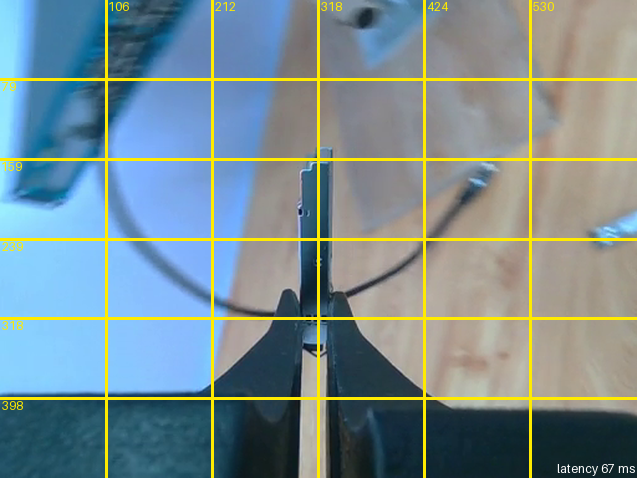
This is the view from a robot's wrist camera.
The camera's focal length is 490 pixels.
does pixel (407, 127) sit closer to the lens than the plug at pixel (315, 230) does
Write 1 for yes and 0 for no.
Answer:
0
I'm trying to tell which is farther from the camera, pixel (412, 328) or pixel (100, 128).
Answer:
pixel (412, 328)
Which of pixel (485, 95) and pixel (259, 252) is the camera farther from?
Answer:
pixel (259, 252)
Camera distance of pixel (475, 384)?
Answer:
41.6 cm
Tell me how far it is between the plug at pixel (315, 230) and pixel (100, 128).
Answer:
28.8 cm
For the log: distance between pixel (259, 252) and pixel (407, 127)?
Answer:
29.3 cm
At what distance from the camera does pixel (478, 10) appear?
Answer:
44.6 cm
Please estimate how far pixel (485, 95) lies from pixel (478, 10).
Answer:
8.5 cm
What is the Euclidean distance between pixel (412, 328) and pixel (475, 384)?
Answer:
8.2 cm
